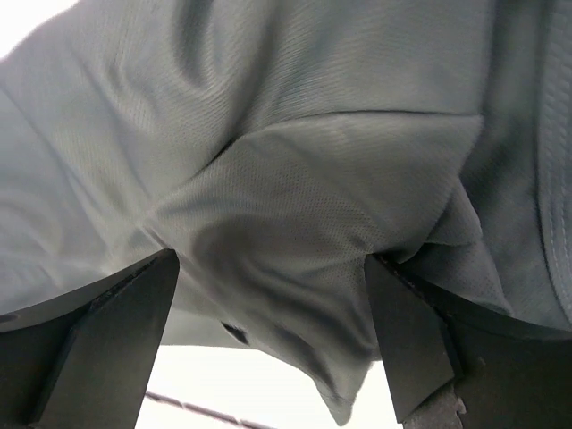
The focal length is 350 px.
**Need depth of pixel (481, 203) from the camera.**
Around 12.3 centimeters.

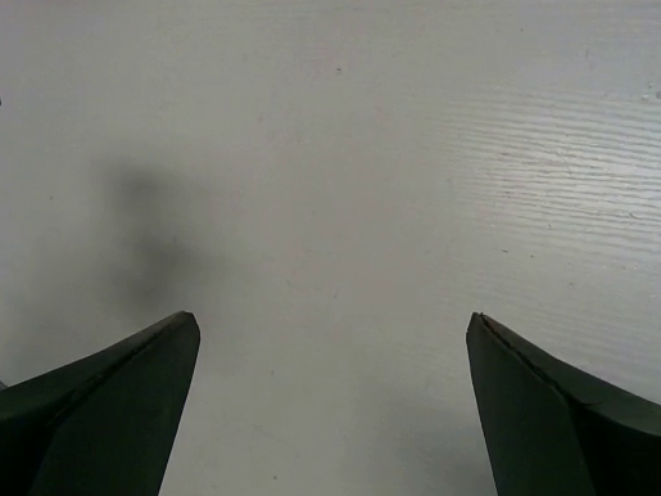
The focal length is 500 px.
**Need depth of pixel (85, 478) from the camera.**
Around 8.8 centimeters.

